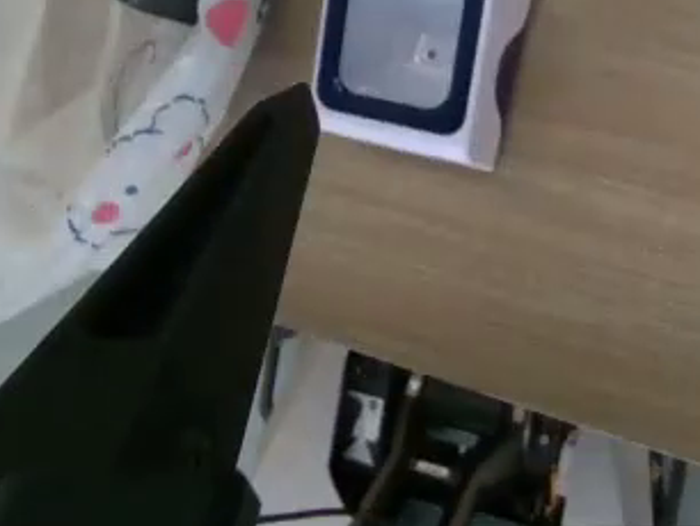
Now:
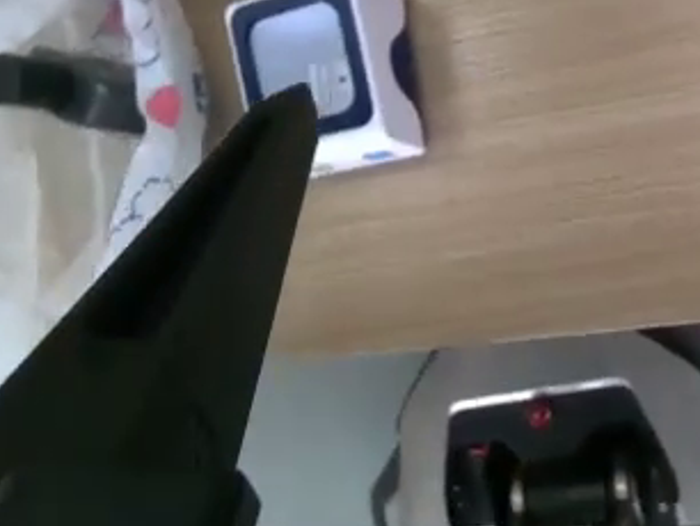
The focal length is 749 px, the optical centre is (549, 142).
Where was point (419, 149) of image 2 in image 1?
[489, 168]
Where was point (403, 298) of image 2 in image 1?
[406, 308]
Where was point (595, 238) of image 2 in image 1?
[635, 339]
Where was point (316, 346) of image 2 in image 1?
[294, 315]
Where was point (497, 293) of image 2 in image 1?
[509, 348]
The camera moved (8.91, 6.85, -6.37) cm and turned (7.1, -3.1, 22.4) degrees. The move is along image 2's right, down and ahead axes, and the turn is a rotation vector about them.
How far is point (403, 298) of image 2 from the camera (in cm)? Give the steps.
In image 1: (406, 308)
Lens distortion: small
Without the rotation = (406, 308) rotated by (-7.1, 3.1, -22.4) degrees = (536, 441)
Shift in y = 441 - 298 = 143 px
Pixels from centre = 441 - 142 = 299 px
Depth = (focal length * move down - pixels from centre * move ahead) / shift = (749 * 6.85 - 299 * (-6.37)) / 143 = (5130.65 - (-1904.63)) / 143 = 7035.28 / 143 = 49.2 cm
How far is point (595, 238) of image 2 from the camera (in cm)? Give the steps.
In image 1: (635, 339)
Lens distortion: small
Without the rotation = (635, 339) rotated by (-7.1, 3.1, -22.4) degrees = (770, 383)
Shift in x = 770 - 595 = 175 px
Pixels from centre = 770 - 549 = 221 px
Depth = (focal length * move right - pixels from centre * move ahead) / shift = (749 * 8.91 - 221 * (-6.37)) / 175 = (6673.59 - (-1407.77)) / 175 = 8081.36 / 175 = 46.2 cm
